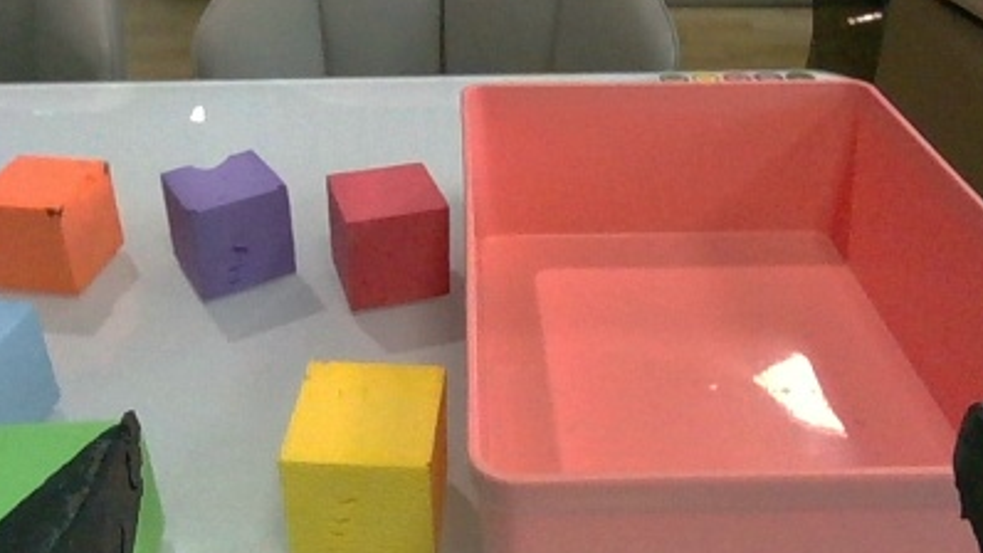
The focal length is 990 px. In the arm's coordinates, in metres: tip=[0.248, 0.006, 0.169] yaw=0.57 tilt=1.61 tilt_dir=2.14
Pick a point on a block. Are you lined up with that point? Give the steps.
Block: at (364, 440)
Spot straight below the gripper: below the picture
Offset right in the picture ≈ -0.040 m
Offset up in the picture ≈ 0.224 m
Picture right, in the arm's axes = (cos(yaw), sin(yaw)) = (cos(0.57), sin(0.57)) = (0.842, 0.540)
Picture up, in the arm's axes = (-sin(yaw), cos(yaw)) = (-0.540, 0.842)
Move = offset right × picture right + offset up × picture up = -0.040 × (0.842, 0.540) + 0.224 × (-0.540, 0.842) = (-0.155, 0.167) m
Target = tip + move = (0.248, 0.006) + (-0.155, 0.167) = (0.093, 0.173) m
Distance to move = √((-0.155)² + 0.167²) = 0.228 m
Lined up (within 0.02 m)? 0.228 ≥ 0.02, so no
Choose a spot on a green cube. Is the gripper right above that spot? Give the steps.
Green cube: at (18, 457)
Spot straight below the gripper: below the picture
Offset right in the picture ≈ -0.173 m
Offset up in the picture ≈ 0.212 m
Picture right, in the arm's axes = (cos(yaw), sin(yaw)) = (cos(0.57), sin(0.57)) = (0.842, 0.540)
Picture up, in the arm's axes = (-sin(yaw), cos(yaw)) = (-0.540, 0.842)
Move = offset right × picture right + offset up × picture up = -0.173 × (0.842, 0.540) + 0.212 × (-0.540, 0.842) = (-0.260, 0.085) m
Target = tip + move = (0.248, 0.006) + (-0.260, 0.085) = (-0.012, 0.091) m
Distance to move = √((-0.260)² + 0.085²) = 0.274 m
Lined up (within 0.02 m)? 0.274 ≥ 0.02, so no
